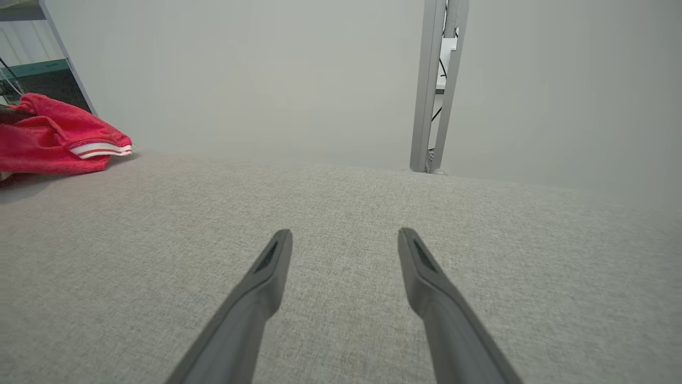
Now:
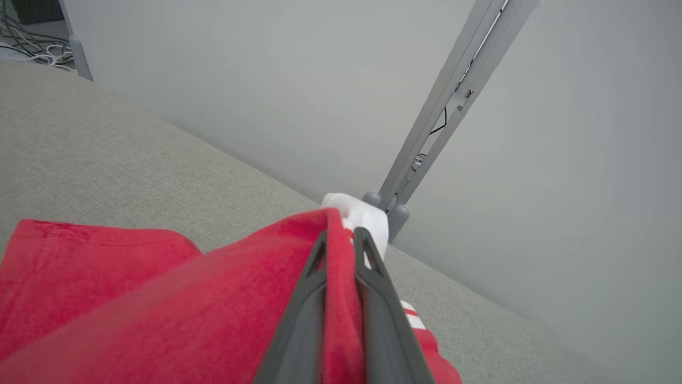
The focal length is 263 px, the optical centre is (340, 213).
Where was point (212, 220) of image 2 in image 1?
[263, 180]
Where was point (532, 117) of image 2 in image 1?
[516, 28]
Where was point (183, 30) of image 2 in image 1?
[192, 97]
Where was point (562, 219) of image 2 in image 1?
[593, 112]
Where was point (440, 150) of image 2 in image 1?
[446, 99]
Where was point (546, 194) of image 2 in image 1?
[566, 94]
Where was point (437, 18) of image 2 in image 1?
out of view
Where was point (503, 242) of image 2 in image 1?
[547, 163]
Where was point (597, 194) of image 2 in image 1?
[613, 71]
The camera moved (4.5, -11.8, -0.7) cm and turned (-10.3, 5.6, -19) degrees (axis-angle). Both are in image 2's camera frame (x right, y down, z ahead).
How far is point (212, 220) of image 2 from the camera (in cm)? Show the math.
Same point in image 1: (263, 180)
Lens distortion: small
With the camera's turn undone = (263, 180) rotated by (10.3, -5.6, 19) degrees = (255, 99)
Disparity in y = 99 - 220 = -121 px
Pixels from centre = 99 - 213 = -114 px
Depth = (focal length × move down - pixels from centre × move ahead) / disparity = (263 × (-11.8) - (-114) × (-0.7)) / (-121) = (-3103.4 - 79.8) / (-121) = -3183.2 / (-121) = 26.3 cm
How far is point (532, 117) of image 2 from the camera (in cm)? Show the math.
Same point in image 1: (516, 28)
Lens distortion: too large to triangulate
Depth ≈ 39.5 cm
